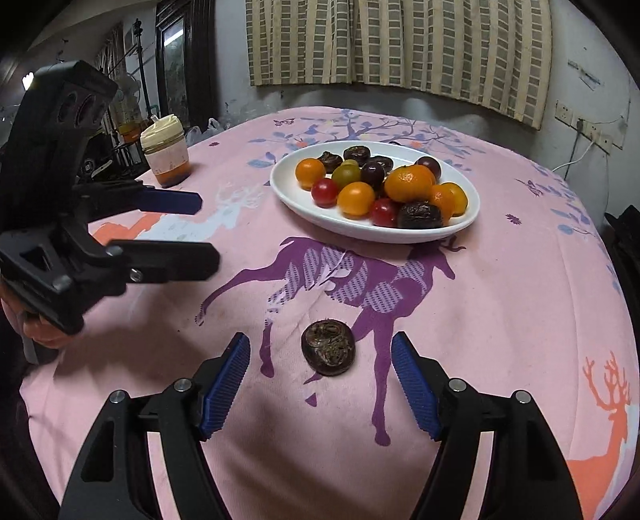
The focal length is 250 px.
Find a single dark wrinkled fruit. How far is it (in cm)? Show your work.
Pixel: (328, 347)
Edge pixels: (304, 356), (354, 339)
Span in pixels = sqrt((354 - 304)**2 + (356 - 339)**2) = 53 px
Actual span ~ 3.3 cm
Distance from the camera = focal length * actual span / span in pixels = 250 * 3.3 / 53 = 15.6 cm
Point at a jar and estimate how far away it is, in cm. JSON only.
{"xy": [166, 150], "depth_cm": 31.3}
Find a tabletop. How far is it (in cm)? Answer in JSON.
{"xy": [520, 304], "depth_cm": 16.7}
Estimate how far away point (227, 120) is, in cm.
130.8
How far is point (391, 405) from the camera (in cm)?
13.0
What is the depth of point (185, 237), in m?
0.25
